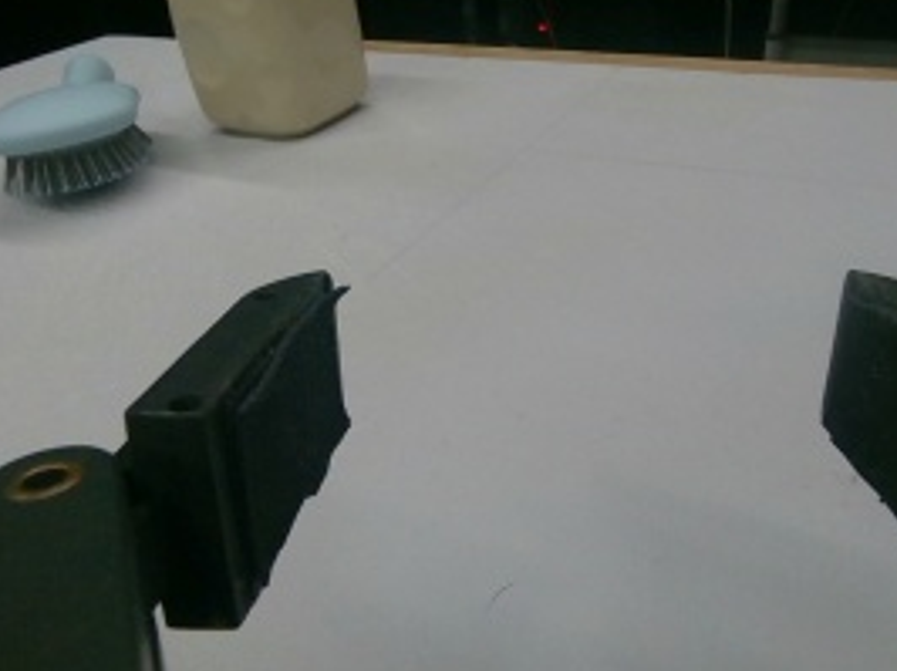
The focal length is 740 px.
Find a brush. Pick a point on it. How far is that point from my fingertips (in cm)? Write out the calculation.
Where the fingertips would meet: pixel (582, 342), depth: about 11.2 cm
Brush: pixel (65, 139), depth: about 32.8 cm
Forward = object depth - fingertip depth = 32.8 - 11.2 = 21.6 cm
Right of the fingertips: about -21.5 cm
Down from the fingertips: about -7.8 cm
Distance = sqrt(forward^2 + right^2 + down^2) = sqrt(21.6^2 + (-21.5)^2 + (-7.8)^2) = 31.5 cm
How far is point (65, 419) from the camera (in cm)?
21.8
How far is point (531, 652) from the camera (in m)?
0.147
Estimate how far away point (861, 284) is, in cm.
9.5
